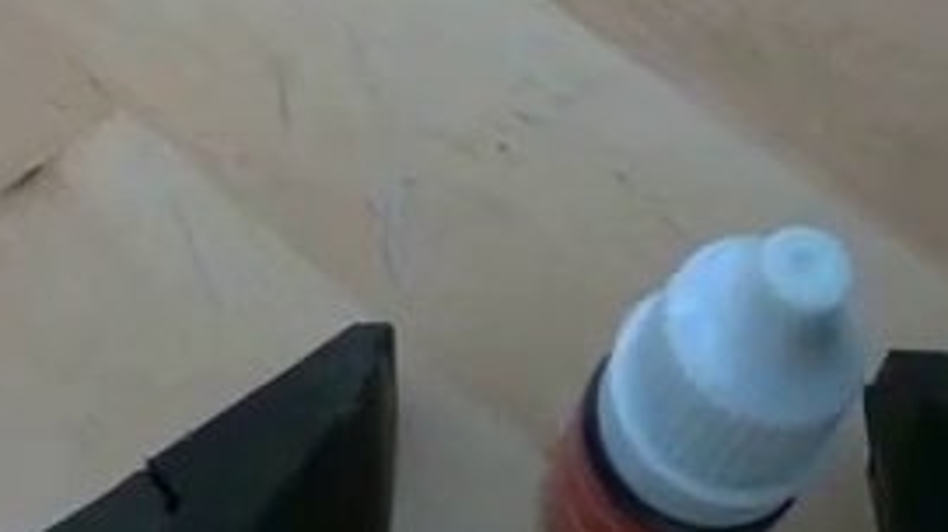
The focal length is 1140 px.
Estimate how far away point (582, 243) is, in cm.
10.5
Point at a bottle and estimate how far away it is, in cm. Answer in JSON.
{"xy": [725, 383], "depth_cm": 6.5}
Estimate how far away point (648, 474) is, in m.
0.07
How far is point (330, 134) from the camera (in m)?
0.10
